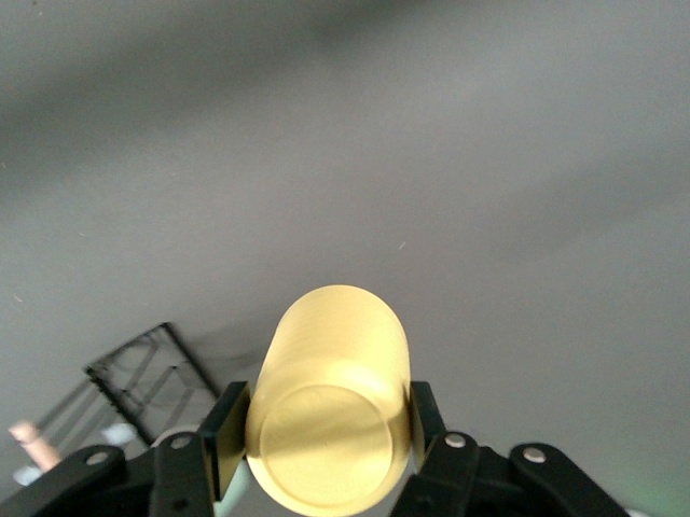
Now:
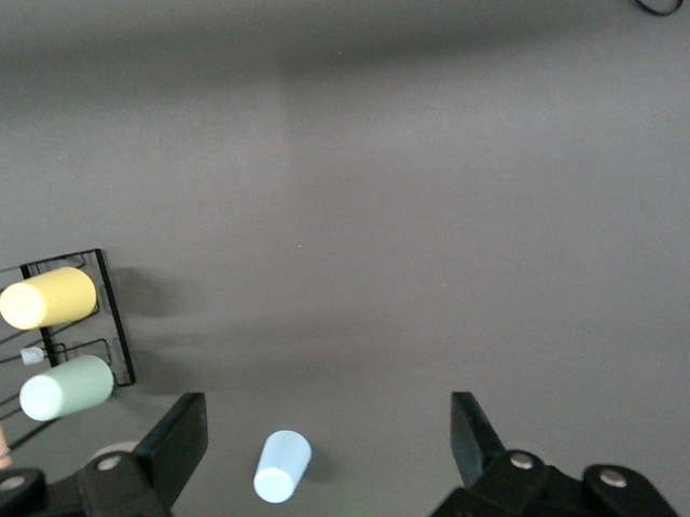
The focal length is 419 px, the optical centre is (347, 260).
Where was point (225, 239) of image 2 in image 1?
[311, 264]
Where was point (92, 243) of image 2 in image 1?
[154, 319]
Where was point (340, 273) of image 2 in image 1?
[457, 259]
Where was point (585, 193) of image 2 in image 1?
out of view
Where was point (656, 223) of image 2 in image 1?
out of view
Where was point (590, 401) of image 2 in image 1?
out of view
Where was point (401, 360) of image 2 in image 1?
[551, 332]
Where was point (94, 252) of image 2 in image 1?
[161, 328]
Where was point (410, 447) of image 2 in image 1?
[581, 419]
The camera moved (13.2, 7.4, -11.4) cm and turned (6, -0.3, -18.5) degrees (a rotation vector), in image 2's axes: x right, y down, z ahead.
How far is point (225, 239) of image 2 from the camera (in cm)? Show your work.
Same point in image 1: (311, 264)
Lens distortion: small
Without the rotation = (311, 264) rotated by (-6, 0.3, 18.5) degrees = (307, 296)
Parallax in x = 307 - 225 = 82 px
Pixels from centre = 307 - 347 = -40 px
Depth = (focal length * move right - pixels from centre * move ahead) / parallax = (419 * 13.2 - (-40) * (-11.4)) / 82 = (5530.8 - 456) / 82 = 5074.8 / 82 = 61.9 cm
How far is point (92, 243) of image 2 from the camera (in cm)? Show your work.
Same point in image 1: (154, 319)
Lens distortion: small
Without the rotation = (154, 319) rotated by (-6, 0.3, 18.5) degrees = (138, 298)
Parallax in y = 298 - 243 = 55 px
Pixels from centre = 298 - 260 = 38 px
Depth = (focal length * move down - pixels from centre * move ahead) / parallax = (419 * 7.4 - 38 * (-11.4)) / 55 = (3100.6 - (-433.2)) / 55 = 3533.8 / 55 = 64.3 cm
